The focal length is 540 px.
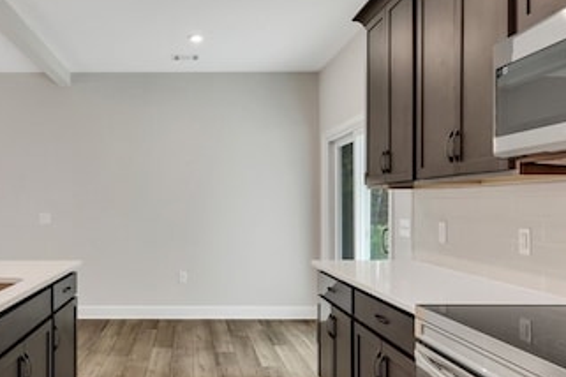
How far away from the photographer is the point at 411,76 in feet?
9.47

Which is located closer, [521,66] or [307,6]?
[521,66]

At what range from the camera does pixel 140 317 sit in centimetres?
567

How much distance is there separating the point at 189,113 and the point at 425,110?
360 cm

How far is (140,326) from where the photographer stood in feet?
17.6

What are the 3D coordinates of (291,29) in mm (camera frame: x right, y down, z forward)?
(41, -1294, 4537)

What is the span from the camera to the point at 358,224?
516cm

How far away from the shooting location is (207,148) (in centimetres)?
591

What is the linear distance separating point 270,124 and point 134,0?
254cm

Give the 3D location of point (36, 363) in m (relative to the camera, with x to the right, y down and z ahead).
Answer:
(-1.16, 0.83, 2.35)

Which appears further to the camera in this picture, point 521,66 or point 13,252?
point 13,252

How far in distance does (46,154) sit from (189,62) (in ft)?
6.16

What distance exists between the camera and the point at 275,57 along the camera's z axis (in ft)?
17.7

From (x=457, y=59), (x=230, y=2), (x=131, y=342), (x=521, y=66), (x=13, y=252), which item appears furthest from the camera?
(x=13, y=252)

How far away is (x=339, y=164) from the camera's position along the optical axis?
5821mm

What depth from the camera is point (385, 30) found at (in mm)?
3220

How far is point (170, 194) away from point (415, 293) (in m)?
3.93

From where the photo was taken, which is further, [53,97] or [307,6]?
[53,97]

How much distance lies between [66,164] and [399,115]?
3.97 meters

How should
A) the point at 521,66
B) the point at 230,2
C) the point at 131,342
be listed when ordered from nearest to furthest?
the point at 521,66 < the point at 230,2 < the point at 131,342

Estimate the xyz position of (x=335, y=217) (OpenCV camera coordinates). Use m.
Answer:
(0.51, 0.31, 5.79)

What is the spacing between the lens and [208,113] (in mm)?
5918

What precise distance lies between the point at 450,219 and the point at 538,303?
1076 millimetres
